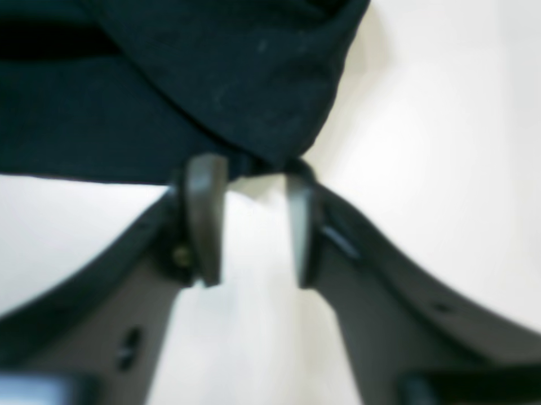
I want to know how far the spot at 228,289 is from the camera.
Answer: approx. 15.8 cm
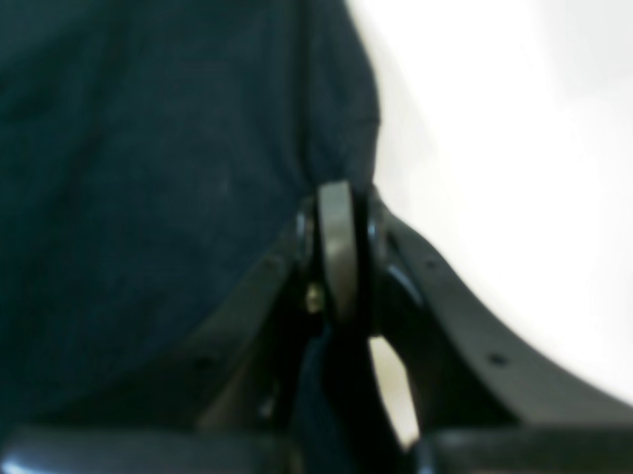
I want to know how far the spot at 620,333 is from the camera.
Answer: approx. 11.7 cm
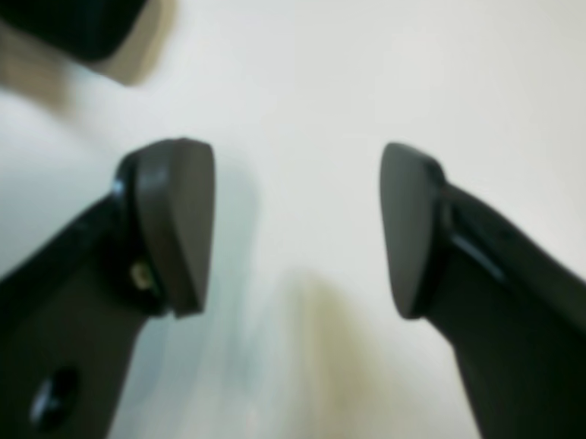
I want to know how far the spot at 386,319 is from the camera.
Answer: approx. 16.7 cm
